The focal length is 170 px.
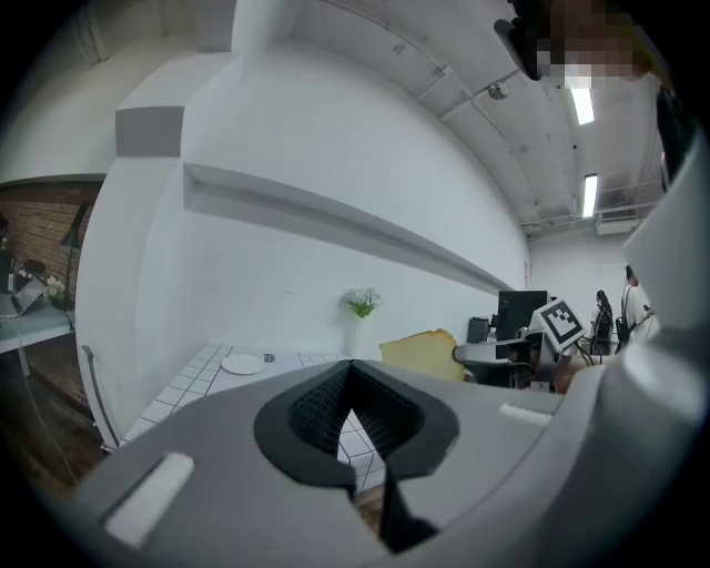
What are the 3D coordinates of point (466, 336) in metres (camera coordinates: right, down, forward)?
(1.138, 0.560, 1.468)

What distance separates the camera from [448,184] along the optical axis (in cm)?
117.3

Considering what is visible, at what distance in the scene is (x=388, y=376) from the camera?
0.09 meters

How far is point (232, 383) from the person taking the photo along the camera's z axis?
37.0 centimetres

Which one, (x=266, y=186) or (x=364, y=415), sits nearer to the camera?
(x=364, y=415)

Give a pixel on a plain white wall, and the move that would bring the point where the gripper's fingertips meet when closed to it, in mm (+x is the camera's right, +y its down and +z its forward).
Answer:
(334, 145), offset (-107, -735, 591)

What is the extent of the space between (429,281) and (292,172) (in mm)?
1103

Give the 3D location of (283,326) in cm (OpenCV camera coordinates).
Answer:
(-32.7, 20.9, 72.7)

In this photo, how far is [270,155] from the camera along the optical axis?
0.56m

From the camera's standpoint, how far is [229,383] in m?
0.36

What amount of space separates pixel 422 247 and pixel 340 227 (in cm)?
62.2

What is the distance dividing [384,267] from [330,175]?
581 millimetres

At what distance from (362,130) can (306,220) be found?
2.149ft

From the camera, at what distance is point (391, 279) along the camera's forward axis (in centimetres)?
101.2

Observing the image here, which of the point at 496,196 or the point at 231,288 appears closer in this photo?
the point at 231,288

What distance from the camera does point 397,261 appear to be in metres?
1.04

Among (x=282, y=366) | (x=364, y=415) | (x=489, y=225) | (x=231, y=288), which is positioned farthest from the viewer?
(x=489, y=225)

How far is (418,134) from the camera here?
1.05 meters
